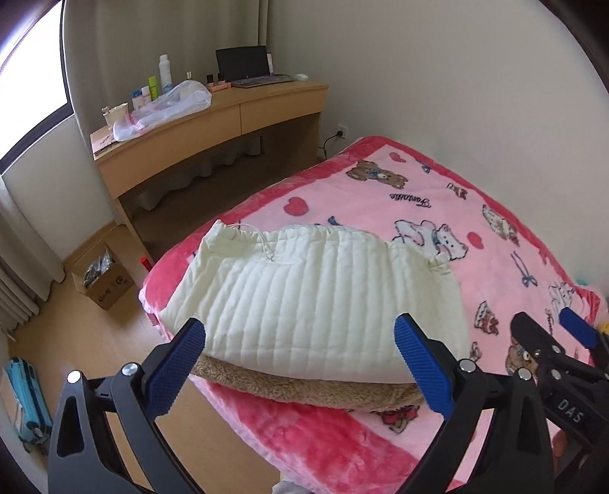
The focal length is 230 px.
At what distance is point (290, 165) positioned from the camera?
174.8cm

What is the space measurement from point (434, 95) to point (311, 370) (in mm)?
1474

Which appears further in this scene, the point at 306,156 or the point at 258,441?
the point at 306,156

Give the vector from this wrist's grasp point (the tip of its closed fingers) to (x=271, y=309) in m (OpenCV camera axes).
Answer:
(-0.048, 0.051, 0.229)

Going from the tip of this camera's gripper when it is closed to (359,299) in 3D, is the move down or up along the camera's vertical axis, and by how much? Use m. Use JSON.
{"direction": "down", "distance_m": 0.039}

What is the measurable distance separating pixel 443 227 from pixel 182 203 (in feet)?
5.599

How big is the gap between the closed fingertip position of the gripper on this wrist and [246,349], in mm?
242

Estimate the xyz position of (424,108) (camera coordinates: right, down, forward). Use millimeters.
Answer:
(732, -878, 1058)

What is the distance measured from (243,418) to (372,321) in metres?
0.334

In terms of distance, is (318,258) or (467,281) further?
(467,281)

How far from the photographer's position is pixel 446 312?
434 mm

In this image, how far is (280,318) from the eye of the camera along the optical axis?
1.150 ft

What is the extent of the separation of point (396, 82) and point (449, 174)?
0.664m

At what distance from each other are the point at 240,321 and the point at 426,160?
50.56 inches

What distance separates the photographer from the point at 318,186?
0.895 metres

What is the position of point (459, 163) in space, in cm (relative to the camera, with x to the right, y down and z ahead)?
(94.8, -55.3, 110.5)

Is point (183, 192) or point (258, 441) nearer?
point (258, 441)

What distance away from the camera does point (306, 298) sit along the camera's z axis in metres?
0.374

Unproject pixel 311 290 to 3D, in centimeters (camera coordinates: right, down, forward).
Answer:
(1.5, 5.8, 38.5)

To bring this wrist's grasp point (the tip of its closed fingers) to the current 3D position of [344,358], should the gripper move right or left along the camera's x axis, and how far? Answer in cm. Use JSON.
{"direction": "right", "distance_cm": 6.2}

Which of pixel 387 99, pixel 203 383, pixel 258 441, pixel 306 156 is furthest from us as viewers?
pixel 306 156

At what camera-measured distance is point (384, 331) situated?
1.118 ft

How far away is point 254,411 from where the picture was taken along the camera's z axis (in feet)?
1.305

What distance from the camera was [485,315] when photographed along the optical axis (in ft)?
1.888

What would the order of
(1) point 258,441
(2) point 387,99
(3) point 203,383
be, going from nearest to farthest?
(1) point 258,441 < (3) point 203,383 < (2) point 387,99

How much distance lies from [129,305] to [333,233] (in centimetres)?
127.0

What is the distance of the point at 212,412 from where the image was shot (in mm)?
785
